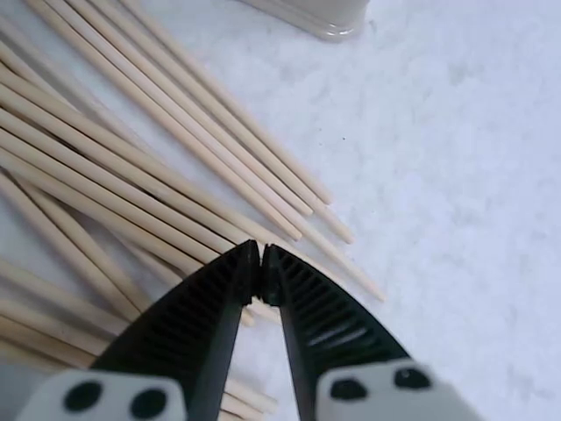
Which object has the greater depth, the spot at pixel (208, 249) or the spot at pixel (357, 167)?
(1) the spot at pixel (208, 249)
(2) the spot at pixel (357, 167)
2
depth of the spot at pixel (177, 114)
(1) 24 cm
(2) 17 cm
2
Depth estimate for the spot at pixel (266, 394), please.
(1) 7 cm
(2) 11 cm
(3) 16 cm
3
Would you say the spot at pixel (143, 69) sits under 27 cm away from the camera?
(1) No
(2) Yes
2
